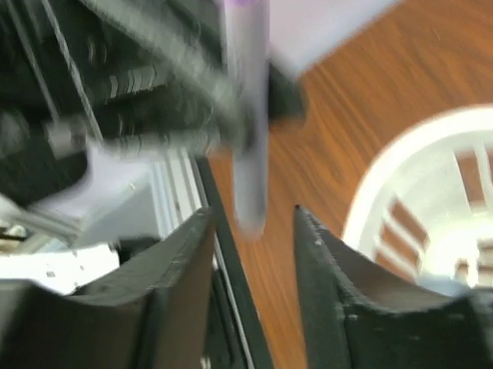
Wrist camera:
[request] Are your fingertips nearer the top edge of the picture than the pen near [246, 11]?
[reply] no
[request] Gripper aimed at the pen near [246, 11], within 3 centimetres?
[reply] no
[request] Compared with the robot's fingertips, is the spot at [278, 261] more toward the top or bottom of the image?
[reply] bottom
